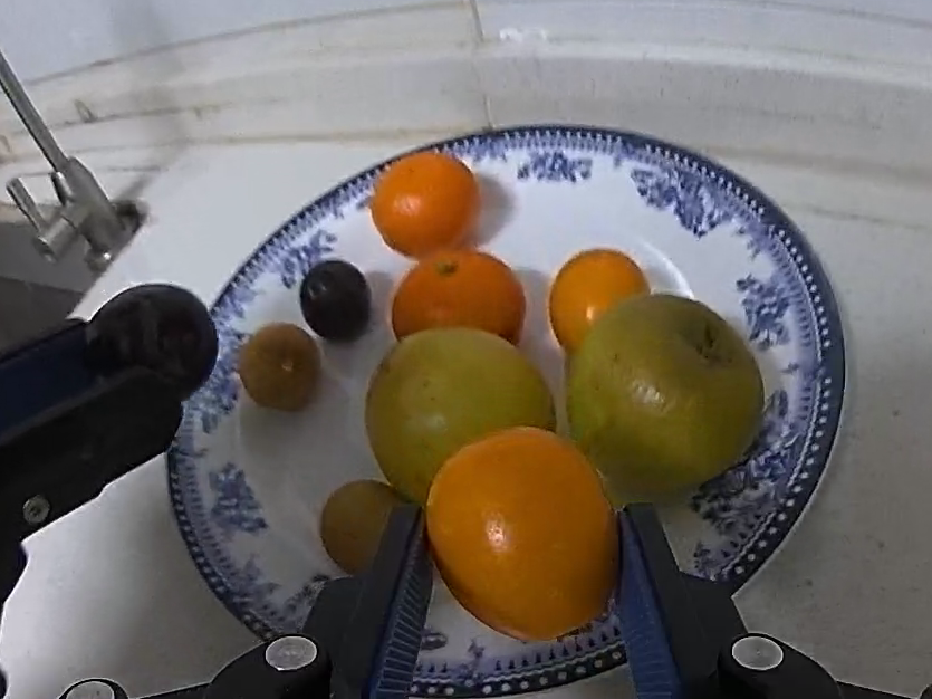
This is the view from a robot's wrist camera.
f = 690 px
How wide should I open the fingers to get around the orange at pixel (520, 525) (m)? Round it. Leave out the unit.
0.03
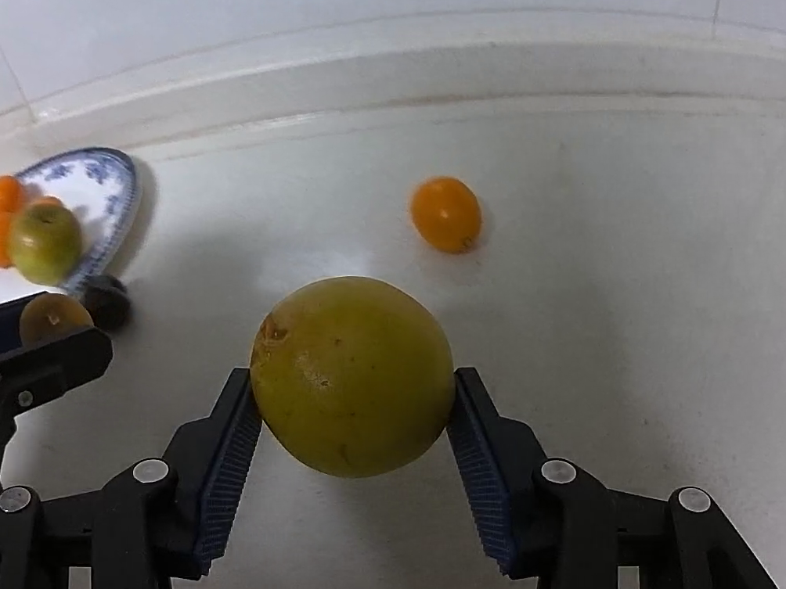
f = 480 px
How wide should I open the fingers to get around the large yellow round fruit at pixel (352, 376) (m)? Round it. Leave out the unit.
0.04
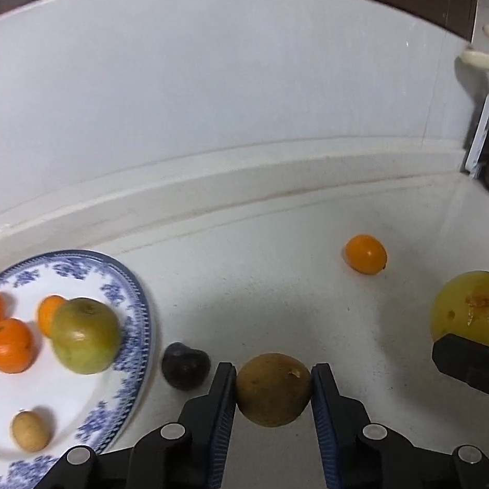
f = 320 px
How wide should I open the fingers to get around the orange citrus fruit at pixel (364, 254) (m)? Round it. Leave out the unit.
0.04
